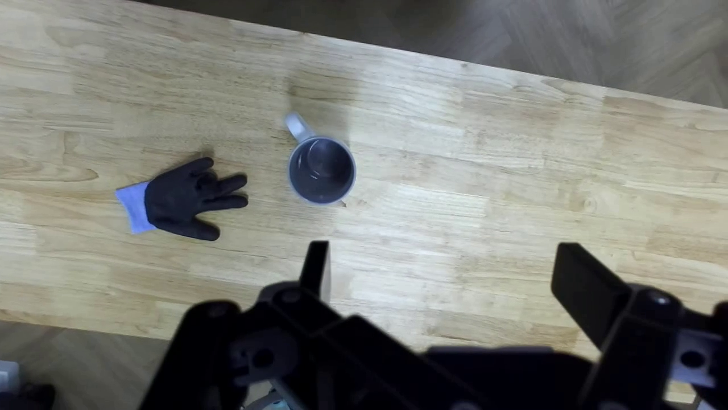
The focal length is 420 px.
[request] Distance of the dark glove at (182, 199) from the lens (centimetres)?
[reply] About 61.5 cm
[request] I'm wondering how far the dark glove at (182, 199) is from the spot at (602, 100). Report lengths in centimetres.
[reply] About 63.8 cm
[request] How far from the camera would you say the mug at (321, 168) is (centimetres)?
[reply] About 61.2 cm
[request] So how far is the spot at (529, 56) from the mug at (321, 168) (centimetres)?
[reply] About 94.2 cm
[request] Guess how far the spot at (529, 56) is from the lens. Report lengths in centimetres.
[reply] About 125.8 cm
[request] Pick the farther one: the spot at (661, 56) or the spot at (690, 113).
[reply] The spot at (661, 56)
